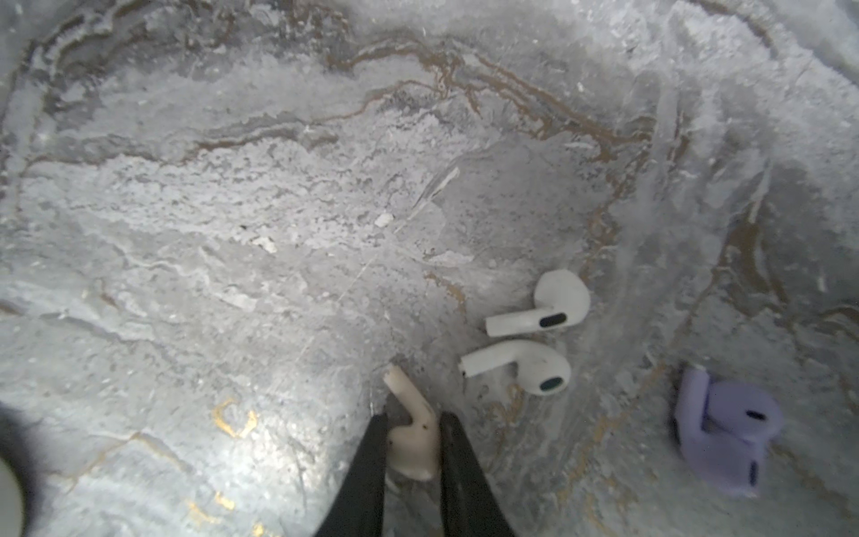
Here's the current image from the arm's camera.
Prompt: the depth at the gripped earbud @ (726,459)?
Response: 8.6 cm

Prompt: side-to-side offset of the gripped earbud @ (726,459) from fingertips
Response: 9.1 cm right

